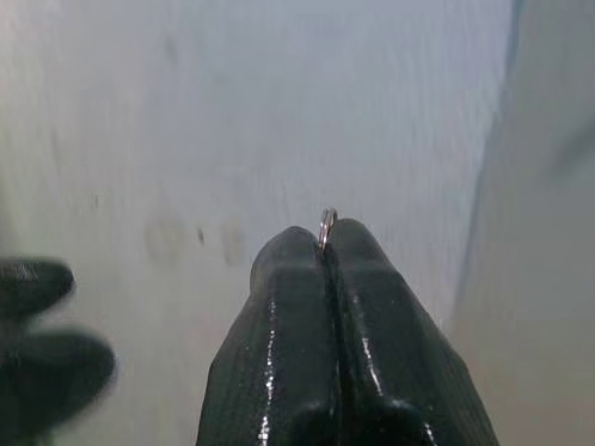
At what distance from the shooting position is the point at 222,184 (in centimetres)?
26.4

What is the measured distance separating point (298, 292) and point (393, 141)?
0.348 ft

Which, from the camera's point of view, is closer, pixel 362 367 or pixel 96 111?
pixel 362 367

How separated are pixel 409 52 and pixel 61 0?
1.455 ft

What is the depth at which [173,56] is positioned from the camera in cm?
28.9

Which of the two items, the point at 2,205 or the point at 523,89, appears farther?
the point at 2,205

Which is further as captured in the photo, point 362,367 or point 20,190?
point 20,190

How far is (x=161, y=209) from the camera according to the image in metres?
0.34

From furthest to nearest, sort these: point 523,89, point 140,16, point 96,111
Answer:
point 96,111 → point 140,16 → point 523,89

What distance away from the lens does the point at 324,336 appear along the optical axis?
6.4 centimetres

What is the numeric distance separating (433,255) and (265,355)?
4.31 inches

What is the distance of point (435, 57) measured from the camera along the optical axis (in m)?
0.15

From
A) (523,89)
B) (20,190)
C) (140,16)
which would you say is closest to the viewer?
(523,89)

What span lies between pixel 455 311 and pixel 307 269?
95mm

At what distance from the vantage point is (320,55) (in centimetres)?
18.5

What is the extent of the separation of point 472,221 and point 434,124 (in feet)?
0.10

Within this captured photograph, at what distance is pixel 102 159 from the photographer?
0.44m

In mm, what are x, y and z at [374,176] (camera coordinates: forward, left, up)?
(174, -27, 17)

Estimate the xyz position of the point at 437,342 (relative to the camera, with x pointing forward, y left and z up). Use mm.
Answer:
(65, -19, -16)

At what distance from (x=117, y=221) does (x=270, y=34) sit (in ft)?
0.90

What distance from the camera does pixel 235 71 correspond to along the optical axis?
0.23 meters

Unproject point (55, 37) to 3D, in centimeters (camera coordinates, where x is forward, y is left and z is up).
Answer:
(50.6, 25.9, 19.8)

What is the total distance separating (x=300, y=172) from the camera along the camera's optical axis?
0.679 feet
